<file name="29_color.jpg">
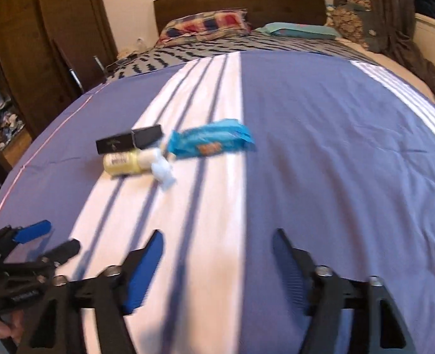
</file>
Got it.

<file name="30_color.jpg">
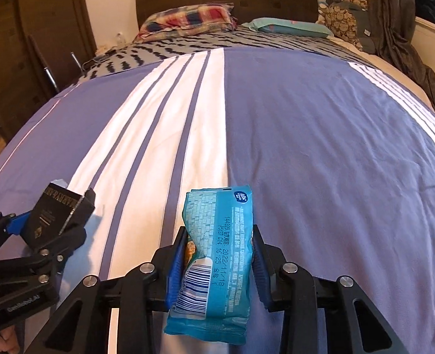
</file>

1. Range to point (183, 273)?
0.086 metres
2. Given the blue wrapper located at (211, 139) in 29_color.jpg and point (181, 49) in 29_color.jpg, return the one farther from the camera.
Point (181, 49) in 29_color.jpg
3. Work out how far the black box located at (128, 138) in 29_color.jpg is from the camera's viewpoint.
0.213 metres
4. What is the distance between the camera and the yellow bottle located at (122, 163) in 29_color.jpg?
0.219 metres
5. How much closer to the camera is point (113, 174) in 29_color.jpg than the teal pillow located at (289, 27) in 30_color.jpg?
0.644 metres
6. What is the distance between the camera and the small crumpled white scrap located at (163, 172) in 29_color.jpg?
0.197 metres
